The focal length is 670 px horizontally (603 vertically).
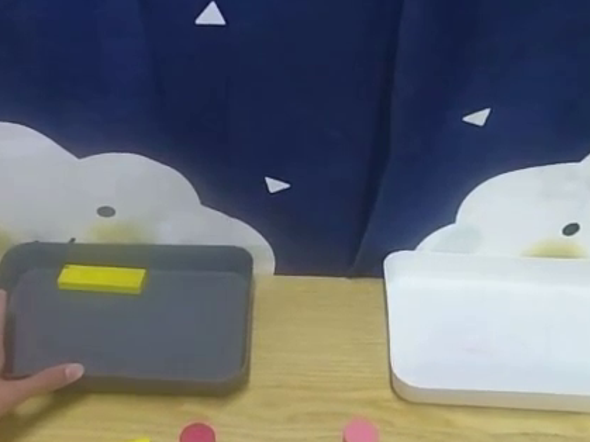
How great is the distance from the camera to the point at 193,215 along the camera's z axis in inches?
27.37

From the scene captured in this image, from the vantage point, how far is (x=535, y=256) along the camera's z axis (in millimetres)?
714

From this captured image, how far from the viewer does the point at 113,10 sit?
0.520 meters

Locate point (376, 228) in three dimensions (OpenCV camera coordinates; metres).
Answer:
(0.081, 0.008, 0.678)

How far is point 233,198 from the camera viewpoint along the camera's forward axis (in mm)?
677

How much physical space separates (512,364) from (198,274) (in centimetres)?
33.7

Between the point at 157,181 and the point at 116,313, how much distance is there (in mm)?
164

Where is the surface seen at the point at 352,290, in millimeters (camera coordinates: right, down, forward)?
(62, 83, 734)

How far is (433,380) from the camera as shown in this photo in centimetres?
63.9

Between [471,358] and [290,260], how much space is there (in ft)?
0.706

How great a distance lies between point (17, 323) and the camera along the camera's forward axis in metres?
0.682

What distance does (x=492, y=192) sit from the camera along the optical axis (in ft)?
2.228

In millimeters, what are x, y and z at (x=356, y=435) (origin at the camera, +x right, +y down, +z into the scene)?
(52, 203, 581)

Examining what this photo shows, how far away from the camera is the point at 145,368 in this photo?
0.645m

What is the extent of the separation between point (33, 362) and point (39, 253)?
0.452 feet

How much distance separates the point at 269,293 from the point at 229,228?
0.301 feet

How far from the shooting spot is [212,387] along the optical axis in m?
0.636

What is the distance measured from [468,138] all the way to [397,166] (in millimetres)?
71
